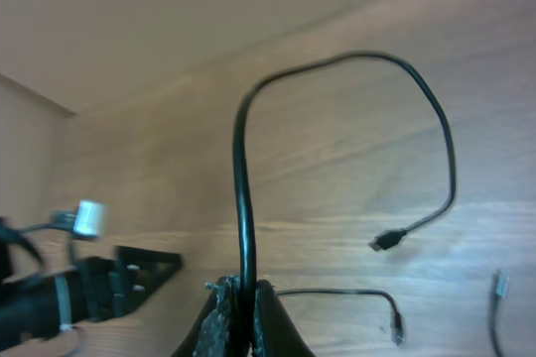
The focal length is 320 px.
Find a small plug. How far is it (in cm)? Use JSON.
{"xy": [390, 237], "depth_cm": 42.6}
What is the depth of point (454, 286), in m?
0.38
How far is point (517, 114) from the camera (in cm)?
39.6
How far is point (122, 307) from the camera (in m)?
0.32
